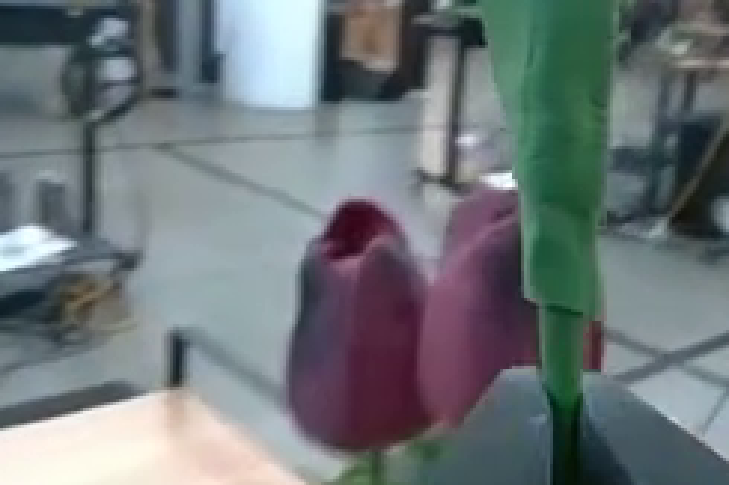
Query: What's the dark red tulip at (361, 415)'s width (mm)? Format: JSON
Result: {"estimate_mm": 25}
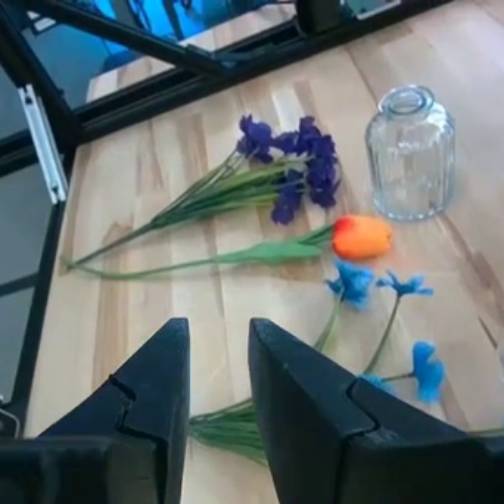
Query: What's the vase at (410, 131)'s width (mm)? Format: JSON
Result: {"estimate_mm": 59}
